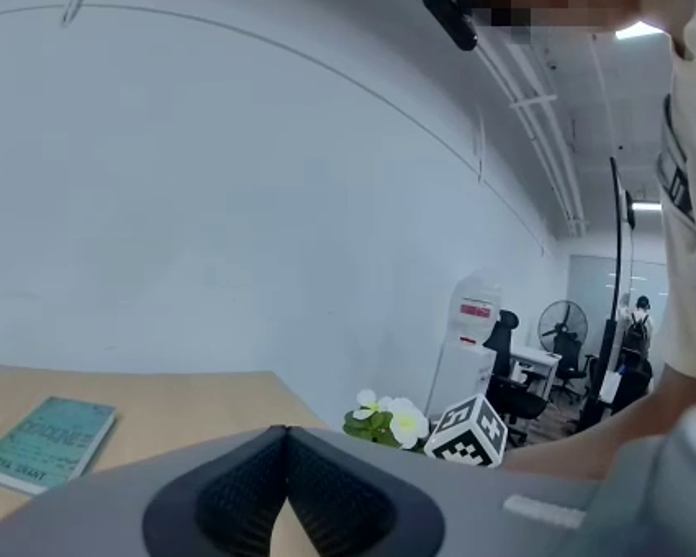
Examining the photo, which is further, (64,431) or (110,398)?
(110,398)

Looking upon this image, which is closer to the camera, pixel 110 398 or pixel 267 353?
pixel 110 398

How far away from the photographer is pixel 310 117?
0.952 m

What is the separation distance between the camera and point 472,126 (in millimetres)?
1889

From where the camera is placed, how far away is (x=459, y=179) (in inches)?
67.05

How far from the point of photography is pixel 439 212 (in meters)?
1.539

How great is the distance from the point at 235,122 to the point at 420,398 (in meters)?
1.817

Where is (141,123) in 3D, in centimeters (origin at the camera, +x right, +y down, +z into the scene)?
(-61.1, -53.1, 55.8)

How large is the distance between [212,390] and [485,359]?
1.615 metres

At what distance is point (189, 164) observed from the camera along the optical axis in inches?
26.28

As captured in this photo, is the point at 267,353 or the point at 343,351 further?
the point at 343,351

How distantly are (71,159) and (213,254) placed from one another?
0.565m

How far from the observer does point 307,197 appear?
951 mm

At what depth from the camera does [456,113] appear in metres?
1.726

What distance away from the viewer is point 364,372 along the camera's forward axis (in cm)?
120.7

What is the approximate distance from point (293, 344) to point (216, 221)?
1.791ft

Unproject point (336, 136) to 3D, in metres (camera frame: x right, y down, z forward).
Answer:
(-0.027, -0.617, 1.036)

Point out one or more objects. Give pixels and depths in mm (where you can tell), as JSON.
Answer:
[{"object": "plant", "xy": [388, 420], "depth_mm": 286}, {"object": "book", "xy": [48, 441]}]
